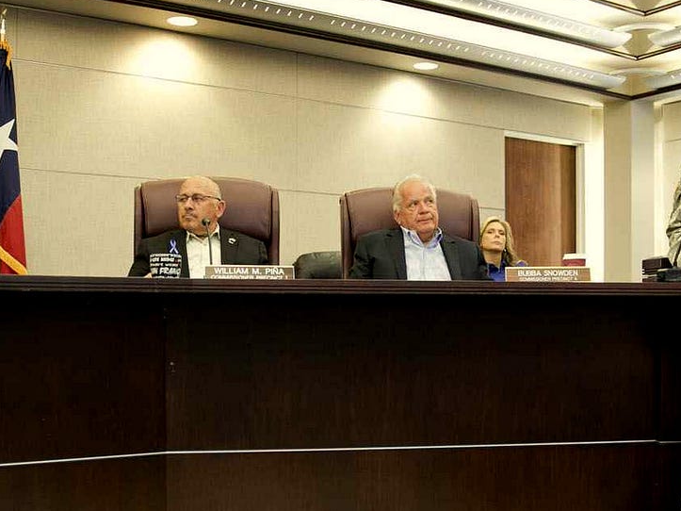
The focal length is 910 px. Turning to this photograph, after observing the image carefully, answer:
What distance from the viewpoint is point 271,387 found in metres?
2.36

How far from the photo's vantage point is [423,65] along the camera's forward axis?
20.4 ft

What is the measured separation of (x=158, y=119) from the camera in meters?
5.39

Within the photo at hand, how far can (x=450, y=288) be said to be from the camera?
2253mm

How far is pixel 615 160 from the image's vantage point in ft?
24.1

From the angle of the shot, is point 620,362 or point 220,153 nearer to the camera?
point 620,362

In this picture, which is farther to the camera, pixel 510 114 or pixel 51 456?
pixel 510 114

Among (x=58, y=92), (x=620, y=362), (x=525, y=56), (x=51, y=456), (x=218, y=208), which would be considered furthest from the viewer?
(x=525, y=56)

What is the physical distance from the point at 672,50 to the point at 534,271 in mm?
4535

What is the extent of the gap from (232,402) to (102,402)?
1.09 ft

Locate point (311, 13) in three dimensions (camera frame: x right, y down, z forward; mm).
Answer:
(-172, -1378, 5288)

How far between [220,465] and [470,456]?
2.25ft

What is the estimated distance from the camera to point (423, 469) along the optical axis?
245 centimetres

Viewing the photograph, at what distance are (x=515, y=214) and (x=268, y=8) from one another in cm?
295

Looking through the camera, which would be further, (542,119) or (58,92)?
(542,119)

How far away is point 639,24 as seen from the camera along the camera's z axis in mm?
6538

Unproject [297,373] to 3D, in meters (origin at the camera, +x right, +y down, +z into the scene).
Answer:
(-0.11, 0.31, 2.38)

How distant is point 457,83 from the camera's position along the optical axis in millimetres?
6726

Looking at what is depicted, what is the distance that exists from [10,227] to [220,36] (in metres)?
1.82

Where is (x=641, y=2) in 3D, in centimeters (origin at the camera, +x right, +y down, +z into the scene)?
(213, -178, 668)

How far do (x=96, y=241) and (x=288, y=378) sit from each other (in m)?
3.08

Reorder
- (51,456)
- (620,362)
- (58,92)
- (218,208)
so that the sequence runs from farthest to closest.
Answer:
(58,92) > (218,208) > (620,362) > (51,456)

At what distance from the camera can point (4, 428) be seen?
2.10m
